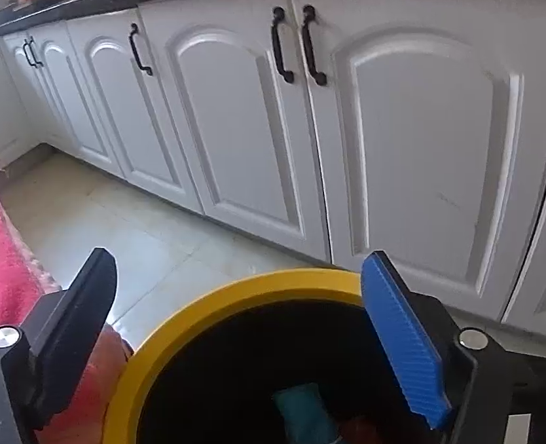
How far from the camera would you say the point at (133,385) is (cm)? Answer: ~29.3 cm
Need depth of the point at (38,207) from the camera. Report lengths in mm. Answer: ~1475 mm
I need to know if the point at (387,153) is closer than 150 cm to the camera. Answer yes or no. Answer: yes
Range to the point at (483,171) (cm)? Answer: ~51.7 cm
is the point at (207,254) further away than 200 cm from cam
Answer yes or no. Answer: no
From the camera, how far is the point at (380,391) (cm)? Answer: ~38.8 cm
